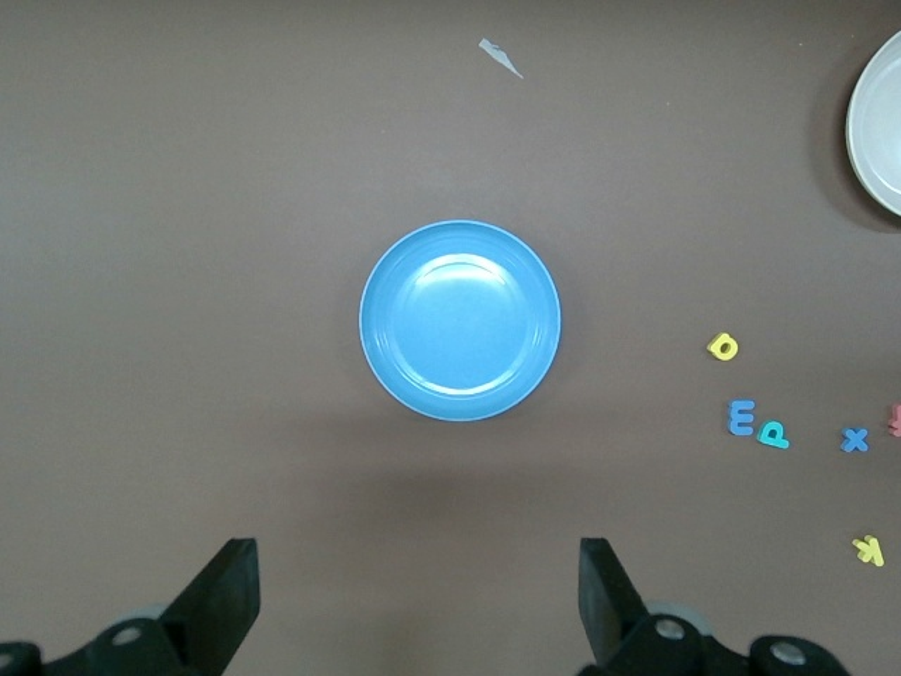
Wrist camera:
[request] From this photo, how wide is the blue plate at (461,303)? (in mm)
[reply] Around 197 millimeters
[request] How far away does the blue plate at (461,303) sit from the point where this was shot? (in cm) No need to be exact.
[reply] Around 55 centimeters
